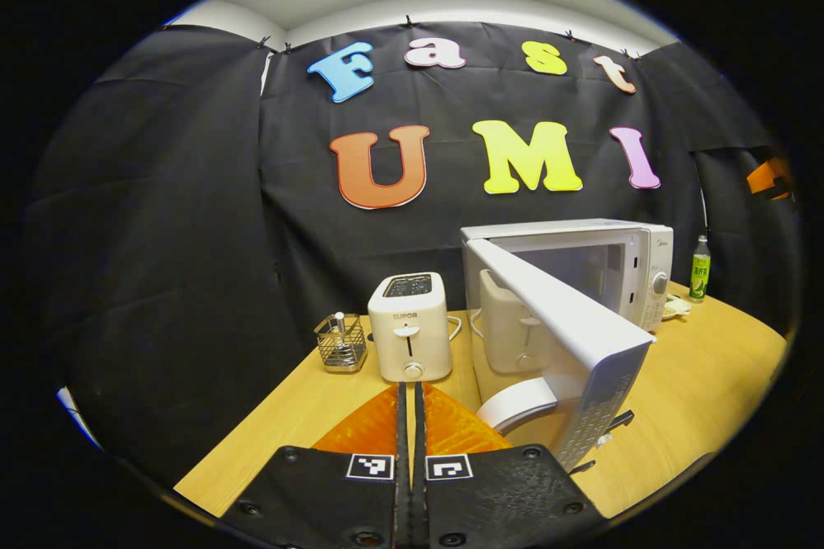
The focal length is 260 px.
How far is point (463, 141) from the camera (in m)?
0.69
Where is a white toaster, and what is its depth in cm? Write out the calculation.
Location: (409, 306)
Edge pixels: (372, 331), (446, 324)
Size in the image = sqrt((446 - 372)^2 + (331 - 324)^2) = 74 px
Real size: about 10.7 cm
Distance from the camera = focal length * real size / size in the image = 260 * 10.7 / 74 = 37.6 cm
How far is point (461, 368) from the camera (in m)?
0.41
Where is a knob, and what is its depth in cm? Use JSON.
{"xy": [412, 368], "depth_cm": 37.1}
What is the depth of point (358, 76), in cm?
63.7
